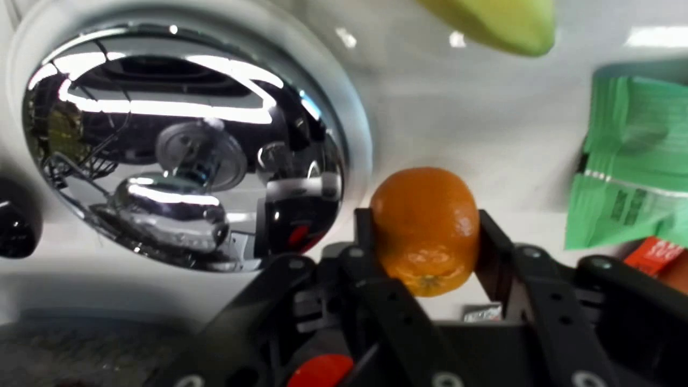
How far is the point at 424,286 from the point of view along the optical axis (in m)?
0.149

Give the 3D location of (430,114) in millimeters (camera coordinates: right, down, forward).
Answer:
(36, -34, 169)

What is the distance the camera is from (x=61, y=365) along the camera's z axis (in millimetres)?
235

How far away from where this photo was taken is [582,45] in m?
0.150

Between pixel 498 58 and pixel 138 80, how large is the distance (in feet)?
0.432

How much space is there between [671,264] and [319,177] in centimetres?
20.2

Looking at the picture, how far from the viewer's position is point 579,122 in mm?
173

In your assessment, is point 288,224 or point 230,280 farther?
point 230,280

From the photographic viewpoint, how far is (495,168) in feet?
0.624

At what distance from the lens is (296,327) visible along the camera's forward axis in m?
0.117

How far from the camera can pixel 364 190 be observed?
0.593 feet

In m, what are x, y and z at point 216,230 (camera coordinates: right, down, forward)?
(-0.056, 0.016, 0.171)

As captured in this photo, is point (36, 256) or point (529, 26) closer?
point (529, 26)

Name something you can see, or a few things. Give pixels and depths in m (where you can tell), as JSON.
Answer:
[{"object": "mirror-smooth chrome dome", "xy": [182, 144]}, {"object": "orange", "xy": [424, 236], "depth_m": 0.140}, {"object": "crimped green sachet", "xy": [634, 155], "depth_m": 0.163}]

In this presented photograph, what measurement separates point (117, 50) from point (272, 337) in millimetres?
105

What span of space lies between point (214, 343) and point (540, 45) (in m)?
0.126

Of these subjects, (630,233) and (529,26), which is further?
(630,233)

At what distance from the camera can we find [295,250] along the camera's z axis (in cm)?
18.9
